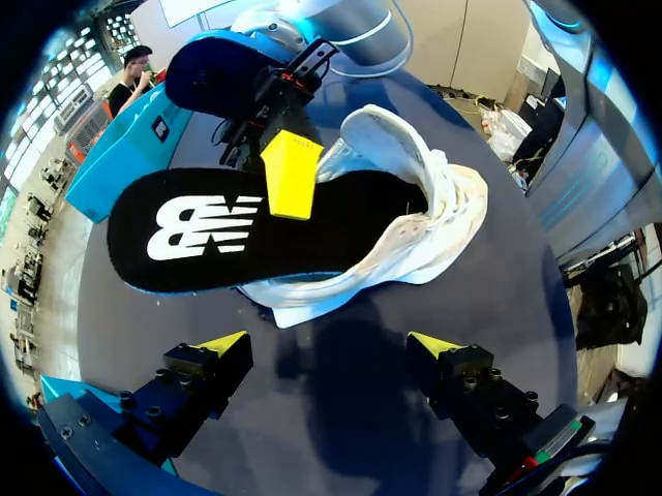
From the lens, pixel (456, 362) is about 63 mm away.
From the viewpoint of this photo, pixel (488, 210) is 248 mm away.
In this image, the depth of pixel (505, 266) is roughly 214 mm.
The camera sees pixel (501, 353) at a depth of 174 mm.
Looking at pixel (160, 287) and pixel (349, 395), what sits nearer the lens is pixel (160, 287).
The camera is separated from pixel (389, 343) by 198 mm.
